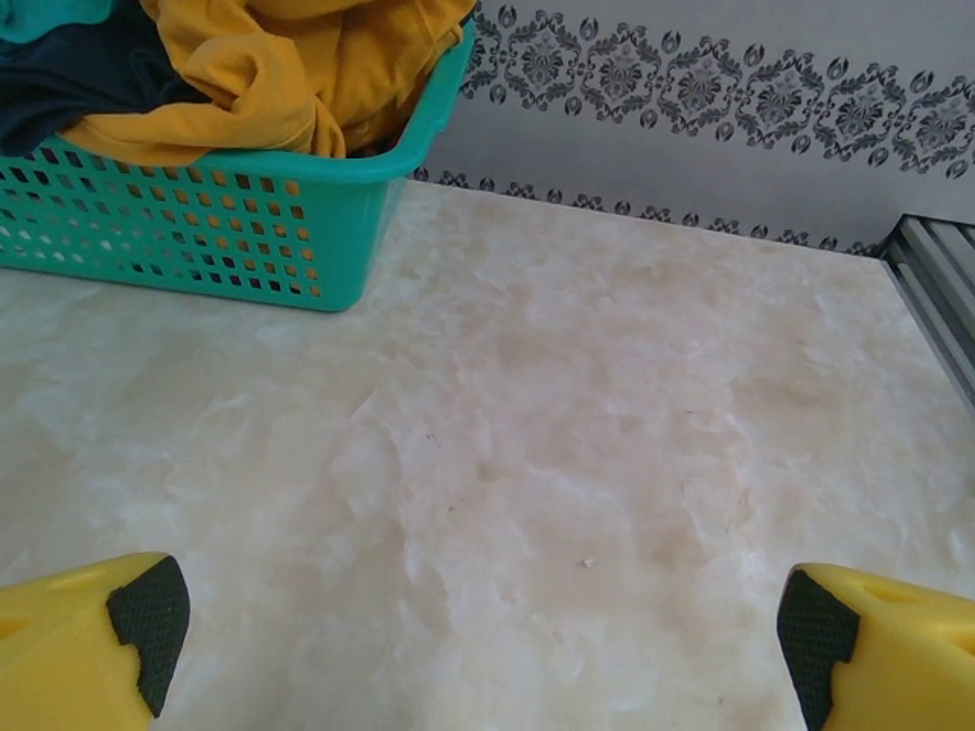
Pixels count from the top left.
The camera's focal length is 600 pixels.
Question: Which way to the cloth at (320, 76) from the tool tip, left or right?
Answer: In the photo, the cloth at (320, 76) is found to the left of the gripper.

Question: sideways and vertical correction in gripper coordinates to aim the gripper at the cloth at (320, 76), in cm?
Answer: Aligning the claw with the cloth at (320, 76) in the end effector's frame takes 8.0 centimeters to the left and 7.3 centimeters up.

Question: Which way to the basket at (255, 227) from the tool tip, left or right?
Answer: In the photo, the basket at (255, 227) is found to the left of the gripper.

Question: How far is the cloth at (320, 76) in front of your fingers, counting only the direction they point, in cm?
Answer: Measured along the approach axis, the fingertips are short of the cloth at (320, 76) by 25.6 centimeters.

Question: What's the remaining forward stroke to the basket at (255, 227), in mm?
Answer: Looking down the gripper's axis, the fingertips are behind the basket at (255, 227) by 210 millimeters.

